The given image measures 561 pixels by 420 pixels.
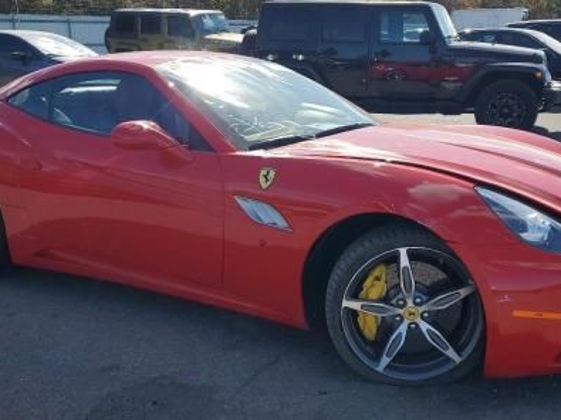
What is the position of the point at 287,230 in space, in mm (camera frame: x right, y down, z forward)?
(32, 93, 3323)

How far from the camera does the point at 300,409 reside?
3.05 meters

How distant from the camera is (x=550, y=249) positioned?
2.86 m

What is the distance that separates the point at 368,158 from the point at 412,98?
784cm

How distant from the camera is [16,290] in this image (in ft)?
14.8

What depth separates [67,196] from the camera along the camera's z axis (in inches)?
161

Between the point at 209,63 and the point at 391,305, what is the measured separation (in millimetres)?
1956

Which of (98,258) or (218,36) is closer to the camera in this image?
(98,258)

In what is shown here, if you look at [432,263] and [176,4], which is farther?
[176,4]

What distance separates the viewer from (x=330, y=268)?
11.2 feet

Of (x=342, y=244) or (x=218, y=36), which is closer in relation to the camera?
(x=342, y=244)

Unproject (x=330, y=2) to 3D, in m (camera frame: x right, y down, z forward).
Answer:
(0.76, -3.19, 11.43)

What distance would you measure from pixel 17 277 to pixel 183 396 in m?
2.03

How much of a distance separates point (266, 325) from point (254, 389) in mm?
711

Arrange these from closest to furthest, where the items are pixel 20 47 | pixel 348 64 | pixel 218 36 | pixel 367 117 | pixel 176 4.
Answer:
pixel 367 117, pixel 348 64, pixel 20 47, pixel 218 36, pixel 176 4

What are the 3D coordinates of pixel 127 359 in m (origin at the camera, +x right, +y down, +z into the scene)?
(-0.74, 0.72, 3.56)

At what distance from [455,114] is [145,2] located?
1422 inches

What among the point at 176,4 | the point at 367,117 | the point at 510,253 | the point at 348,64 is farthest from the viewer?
the point at 176,4

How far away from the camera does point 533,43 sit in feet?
47.8

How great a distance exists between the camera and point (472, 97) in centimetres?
1073

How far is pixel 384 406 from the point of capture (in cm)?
304

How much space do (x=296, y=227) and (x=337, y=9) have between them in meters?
8.58

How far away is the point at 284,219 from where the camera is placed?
3334 millimetres
